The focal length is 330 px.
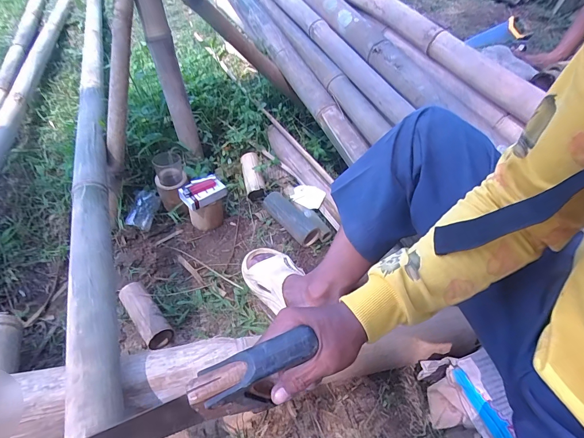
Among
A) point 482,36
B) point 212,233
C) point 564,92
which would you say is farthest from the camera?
point 482,36

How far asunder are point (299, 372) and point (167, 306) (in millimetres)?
463

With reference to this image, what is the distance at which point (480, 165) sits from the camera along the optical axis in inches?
17.90

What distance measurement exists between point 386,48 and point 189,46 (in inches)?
35.05

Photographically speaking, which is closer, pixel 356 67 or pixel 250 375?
pixel 250 375

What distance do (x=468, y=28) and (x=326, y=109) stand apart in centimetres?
120.7

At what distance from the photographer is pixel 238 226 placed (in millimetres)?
874

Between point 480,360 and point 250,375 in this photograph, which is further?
point 480,360

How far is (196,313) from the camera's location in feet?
2.267

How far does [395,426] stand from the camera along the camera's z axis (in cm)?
56.7

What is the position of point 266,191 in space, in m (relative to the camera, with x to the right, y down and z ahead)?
(-0.069, -0.075, 0.901)

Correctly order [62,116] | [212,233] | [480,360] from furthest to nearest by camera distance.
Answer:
[62,116], [212,233], [480,360]

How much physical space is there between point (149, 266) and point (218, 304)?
208 millimetres

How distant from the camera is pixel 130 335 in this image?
67.0cm

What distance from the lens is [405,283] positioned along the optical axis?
34.3 centimetres

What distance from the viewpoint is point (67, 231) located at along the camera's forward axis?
80.9 cm

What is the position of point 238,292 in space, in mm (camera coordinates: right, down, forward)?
(-118, 164, 728)

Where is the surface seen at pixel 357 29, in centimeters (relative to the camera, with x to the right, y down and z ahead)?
(16.4, -47.6, 82.0)

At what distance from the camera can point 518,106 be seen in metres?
0.611

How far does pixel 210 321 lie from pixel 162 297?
115 mm

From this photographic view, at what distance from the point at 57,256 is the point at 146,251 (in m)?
0.198

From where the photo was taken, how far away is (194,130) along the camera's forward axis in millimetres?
901

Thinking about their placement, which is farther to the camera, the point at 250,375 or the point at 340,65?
the point at 340,65
